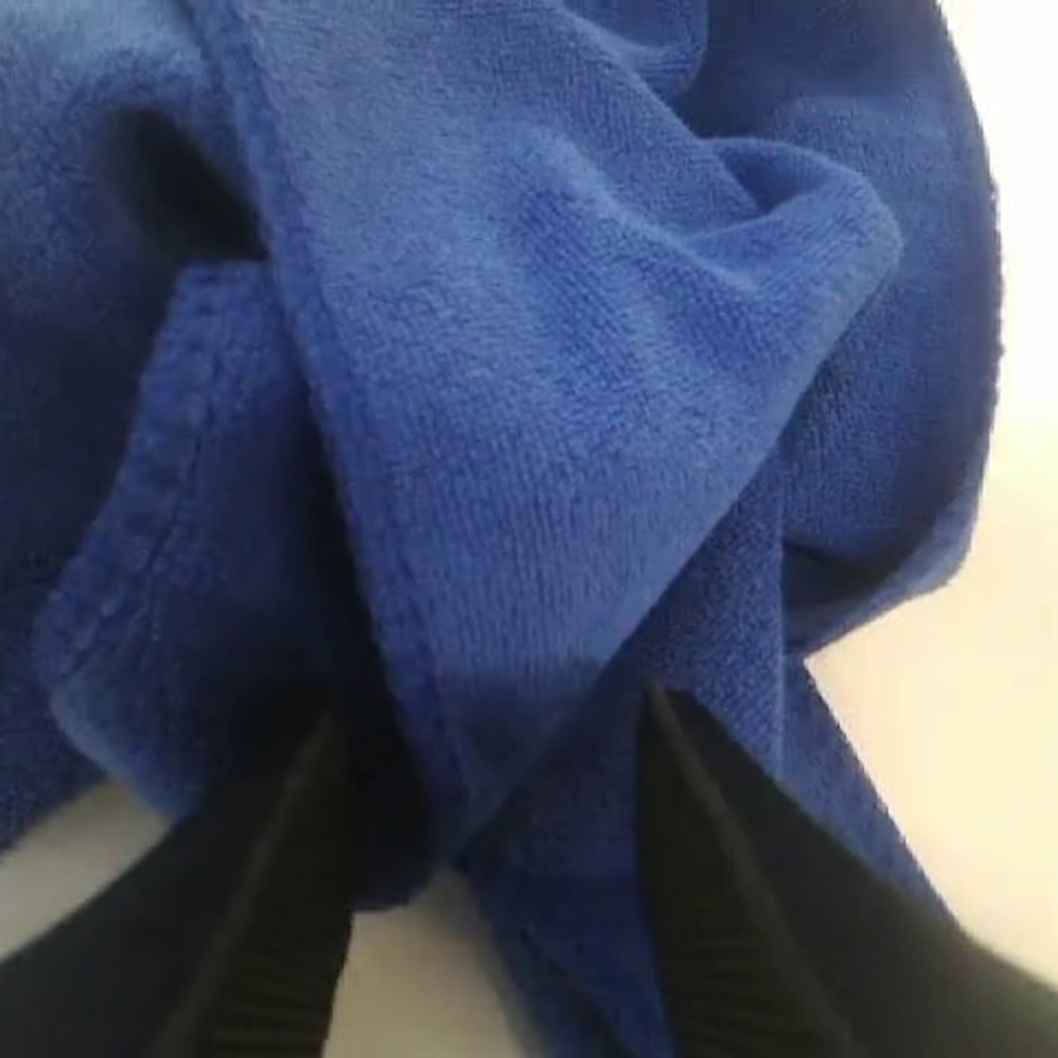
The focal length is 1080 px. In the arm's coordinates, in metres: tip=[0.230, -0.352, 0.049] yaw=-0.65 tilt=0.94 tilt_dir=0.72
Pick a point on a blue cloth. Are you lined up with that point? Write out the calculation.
Blue cloth: at (470, 364)
Spot straight below the gripper: (493, 769)
Error right in the picture ≈ -0.010 m
Error up in the picture ≈ 0.033 m
Picture right, in the arm's axes = (cos(yaw), sin(yaw)) = (cos(-0.65), sin(-0.65)) = (0.796, -0.605)
Picture up, in the arm's axes = (-sin(yaw), cos(yaw)) = (0.605, 0.796)
Move = error right × picture right + error up × picture up = -0.010 × (0.796, -0.605) + 0.033 × (0.605, 0.796) = (0.012, 0.032) m
Target = tip + move = (0.230, -0.352) + (0.012, 0.032) = (0.242, -0.320) m
Distance to move = √(0.012² + 0.032²) = 0.034 m
Lined up (within 0.02 m)? 0.034 ≥ 0.02, so no
